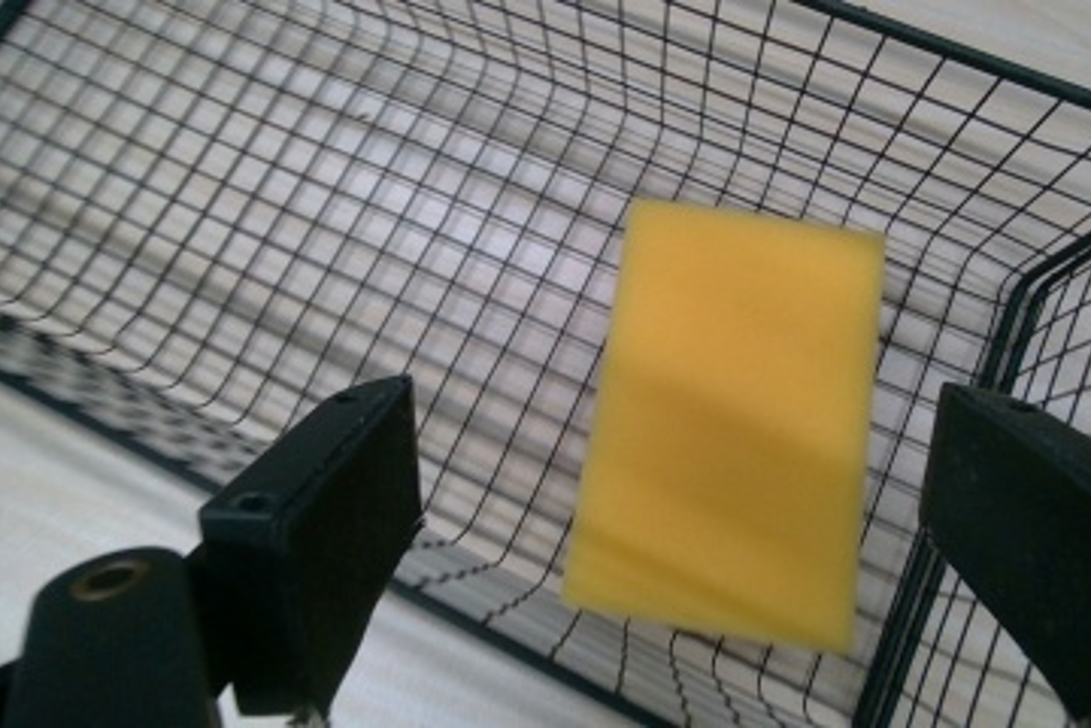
What's the actual width across the sponge? Answer in mm. Return JSON.
Answer:
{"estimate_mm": 66}
real length of the sponge? Answer in mm. Return JSON.
Answer:
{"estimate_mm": 104}
Distance of the basket at <301, 189> relative to the sponge at <716, 538>? Answer in mm. Return JSON.
Answer:
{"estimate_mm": 178}
Of the basket and the sponge, which has the smaller depth? Return JSON.
Answer:
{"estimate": "sponge"}
